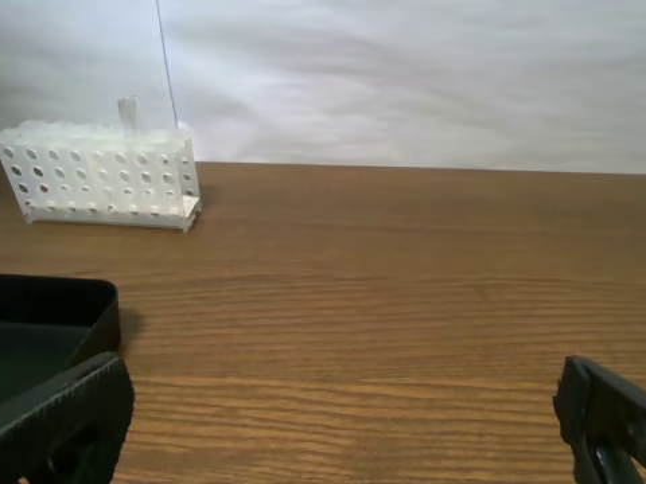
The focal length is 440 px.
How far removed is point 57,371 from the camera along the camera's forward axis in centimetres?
31.1

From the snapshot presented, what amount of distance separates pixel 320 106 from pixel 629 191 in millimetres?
429

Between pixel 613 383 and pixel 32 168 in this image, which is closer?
pixel 613 383

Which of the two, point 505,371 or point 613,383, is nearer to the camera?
point 613,383

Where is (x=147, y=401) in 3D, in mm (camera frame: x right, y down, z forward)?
(-116, 106, 294)

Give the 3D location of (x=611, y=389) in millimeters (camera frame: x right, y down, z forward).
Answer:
(53, 27, 77)

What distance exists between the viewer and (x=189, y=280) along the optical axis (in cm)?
40.6

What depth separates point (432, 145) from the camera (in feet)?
2.003

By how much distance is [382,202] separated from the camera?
1.762ft

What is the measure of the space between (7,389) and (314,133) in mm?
442

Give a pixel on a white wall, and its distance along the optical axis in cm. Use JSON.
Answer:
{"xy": [452, 81], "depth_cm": 56.1}

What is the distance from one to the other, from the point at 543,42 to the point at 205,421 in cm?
55.8

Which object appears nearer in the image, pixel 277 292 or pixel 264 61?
pixel 277 292

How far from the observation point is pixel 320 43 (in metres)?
0.545

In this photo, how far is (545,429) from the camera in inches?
10.85

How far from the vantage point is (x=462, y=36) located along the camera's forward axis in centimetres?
53.2

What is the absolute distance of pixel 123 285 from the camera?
398mm

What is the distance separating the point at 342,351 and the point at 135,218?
0.280m
